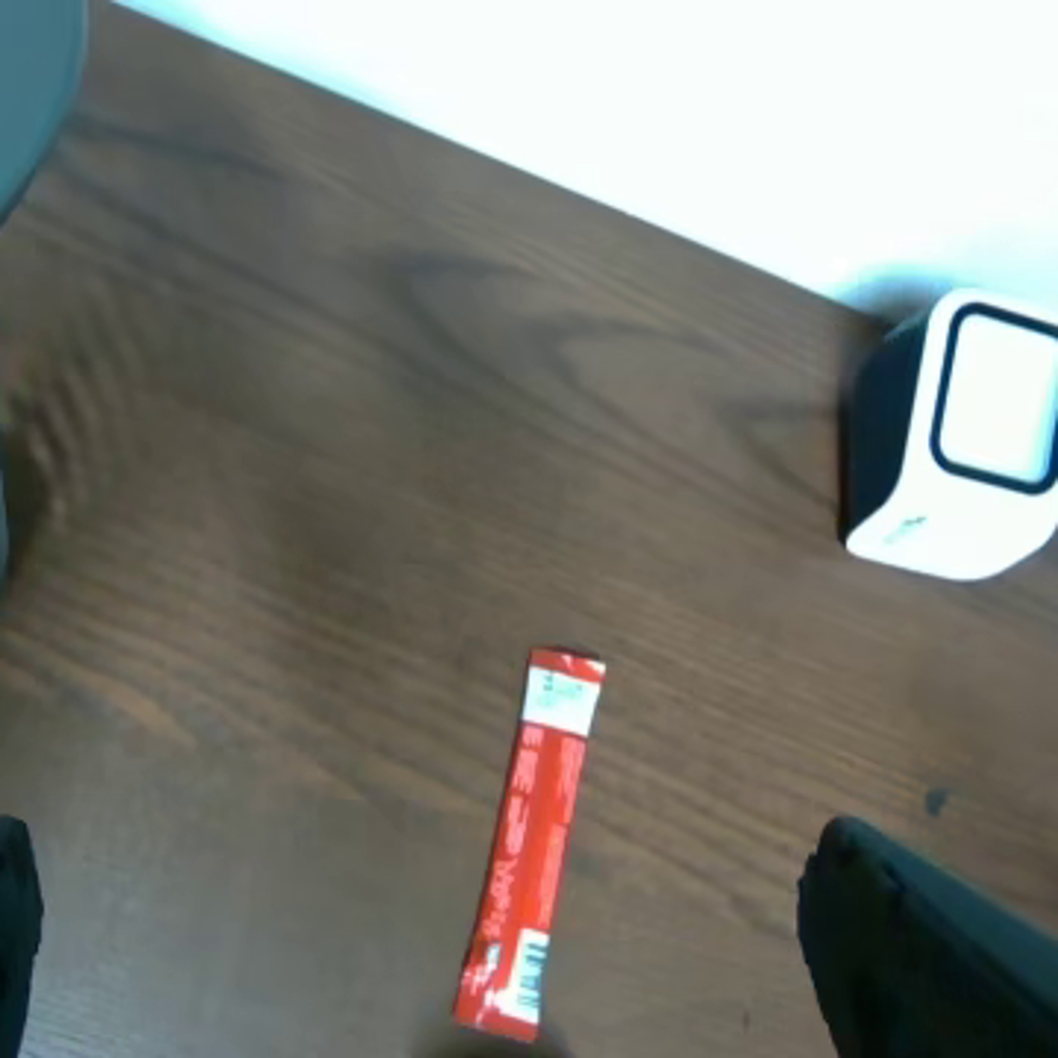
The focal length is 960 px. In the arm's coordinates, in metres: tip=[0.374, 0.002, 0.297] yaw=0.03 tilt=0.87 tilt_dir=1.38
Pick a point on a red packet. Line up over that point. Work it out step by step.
Red packet: pixel (501, 988)
Going straight down, the gripper lands at: (217, 900)
Error right in the image ≈ 0.113 m
Error up in the image ≈ -0.032 m
Image right, in the arm's axes = (cos(yaw), sin(yaw)) = (cos(0.03), sin(0.03)) = (1.000, 0.030)
Image up, in the arm's axes = (-sin(yaw), cos(yaw)) = (-0.030, 1.000)
Move = error right × image right + error up × image up = 0.113 × (1.000, 0.030) + (-0.032) × (-0.030, 1.000) = (0.114, -0.029) m
New position = tip + move = (0.374, 0.002) + (0.114, -0.029) = (0.488, -0.027) m
Length of the move = √(0.114² + (-0.029)²) = 0.118 m
Already lined up (within 0.02 m)? 0.118 ≥ 0.02, so no
